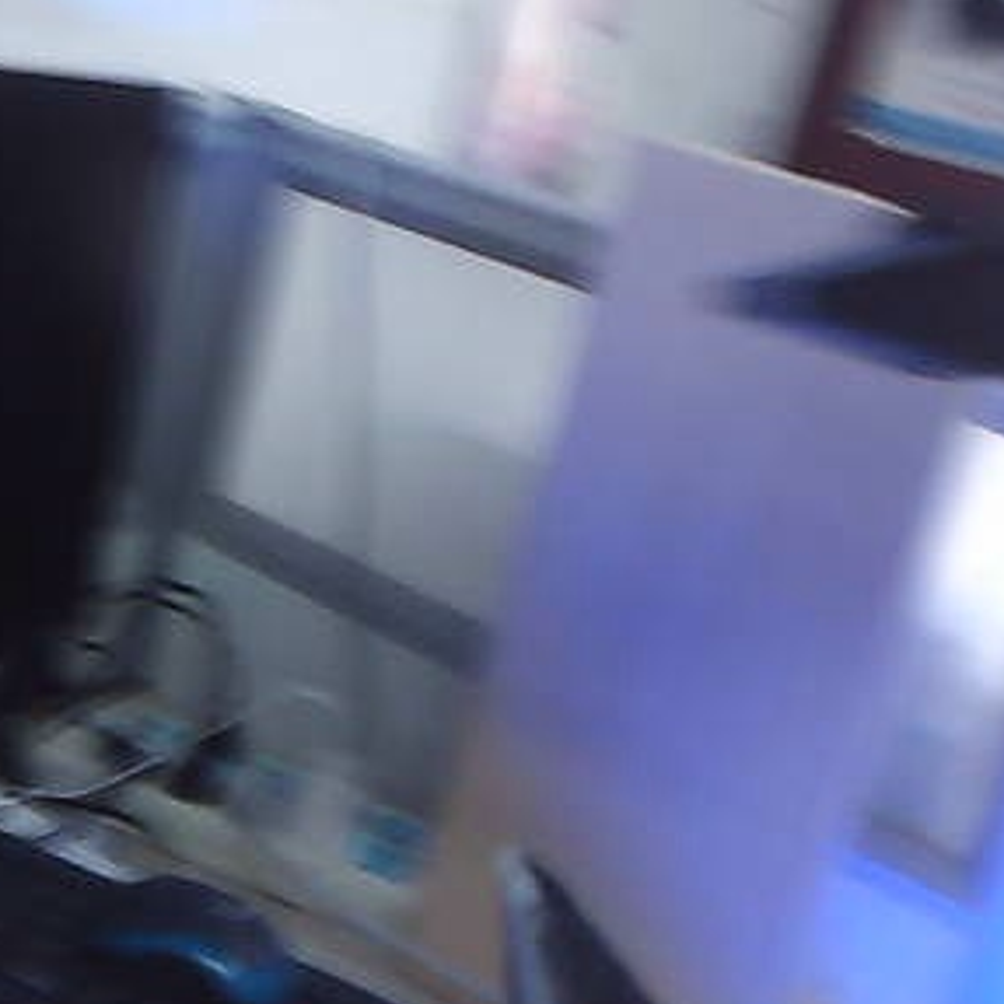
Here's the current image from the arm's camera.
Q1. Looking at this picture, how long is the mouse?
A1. 9.3 centimetres

